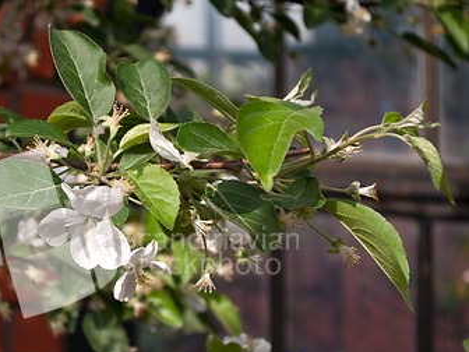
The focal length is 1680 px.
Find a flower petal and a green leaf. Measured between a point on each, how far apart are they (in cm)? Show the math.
Flower petal: pixel (95, 200), depth ~ 77.0 cm
Green leaf: pixel (376, 240), depth ~ 79.2 cm
Gap in the image plane ~ 13.3 cm
Depth gap = 79.2 - 77.0 = 2.2 cm
Straight-line distance = sqrt(gap in the image plane**2 + depth gap**2) = sqrt(13.3**2 + 2.2**2) = 13.5 cm
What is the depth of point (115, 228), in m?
0.785
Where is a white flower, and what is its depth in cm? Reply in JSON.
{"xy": [88, 226], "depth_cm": 78.9}
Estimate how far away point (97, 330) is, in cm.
114.3
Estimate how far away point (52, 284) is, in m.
1.023
